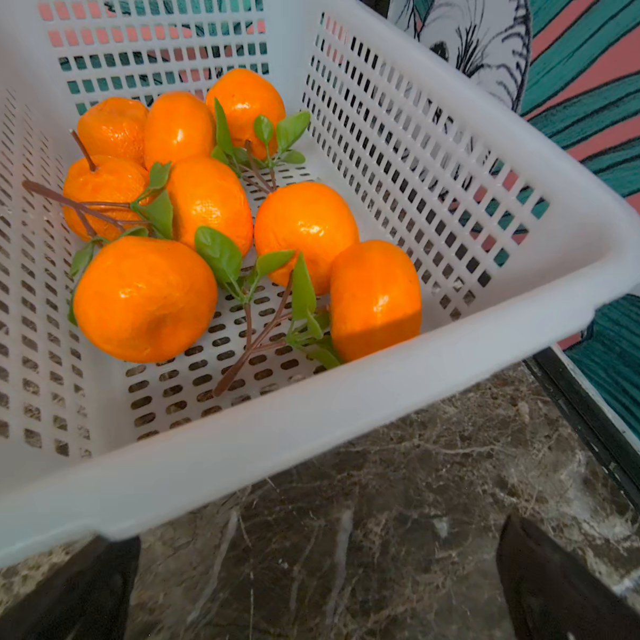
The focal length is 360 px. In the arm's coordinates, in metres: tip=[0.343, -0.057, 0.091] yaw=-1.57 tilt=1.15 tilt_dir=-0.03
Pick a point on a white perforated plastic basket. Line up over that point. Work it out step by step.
White perforated plastic basket: at (364, 399)
Where the gripper would land: (305, 576)
Offset right in the image ~ 0.010 m
Offset up in the image ~ 0.026 m
Image right, in the arm's axes = (cos(yaw), sin(yaw)) = (cos(-1.57), sin(-1.57)) = (0.001, -1.000)
Image up, in the arm's axes = (-sin(yaw), cos(yaw)) = (1.000, 0.001)
Move = offset right * image right + offset up * image up = 0.010 * (0.001, -1.000) + 0.026 * (1.000, 0.001) = (0.026, -0.010) m
Goal = tip + move = (0.343, -0.057) + (0.026, -0.010) = (0.369, -0.067) m
Length of the move = sqrt(0.026**2 + (-0.010)**2) = 0.028 m
Already lined up (within 0.02 m)? 0.028 >= 0.02, so no
